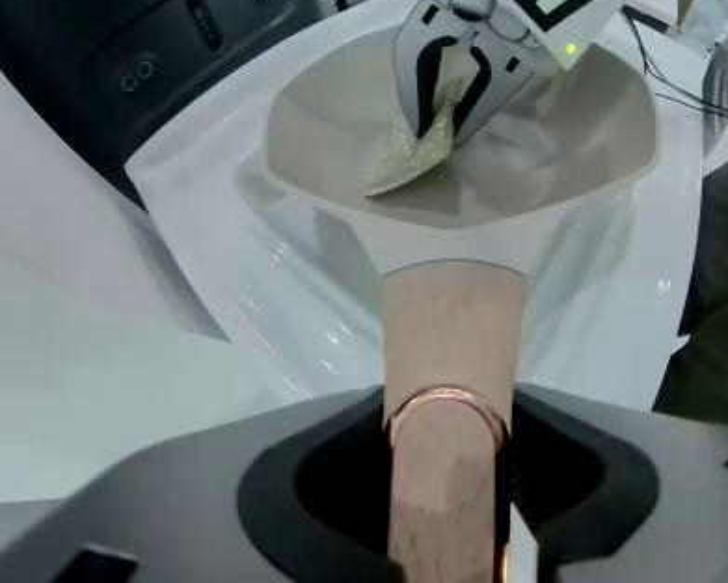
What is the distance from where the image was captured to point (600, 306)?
0.130 meters

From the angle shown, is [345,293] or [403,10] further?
[403,10]

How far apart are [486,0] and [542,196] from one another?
0.155m

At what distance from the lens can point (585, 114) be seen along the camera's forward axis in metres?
0.167

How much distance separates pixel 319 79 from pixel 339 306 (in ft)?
0.742

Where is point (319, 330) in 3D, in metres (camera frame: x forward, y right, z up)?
(0.178, -0.027, -0.024)

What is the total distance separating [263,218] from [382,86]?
0.620 feet

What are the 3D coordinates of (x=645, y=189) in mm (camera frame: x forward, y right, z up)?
(139, 216, 77)

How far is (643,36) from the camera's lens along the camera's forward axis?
0.192 meters

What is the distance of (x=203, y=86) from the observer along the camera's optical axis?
344 millimetres

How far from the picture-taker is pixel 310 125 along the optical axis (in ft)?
0.782

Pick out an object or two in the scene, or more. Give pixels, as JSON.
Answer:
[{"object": "handle", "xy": [449, 336]}]

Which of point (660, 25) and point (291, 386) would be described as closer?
point (291, 386)

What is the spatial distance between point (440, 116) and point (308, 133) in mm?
119

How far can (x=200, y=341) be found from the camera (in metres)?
0.228

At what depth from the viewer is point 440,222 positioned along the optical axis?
0.218 metres

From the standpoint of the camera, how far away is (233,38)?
326 millimetres

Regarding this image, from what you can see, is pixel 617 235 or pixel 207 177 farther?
pixel 207 177
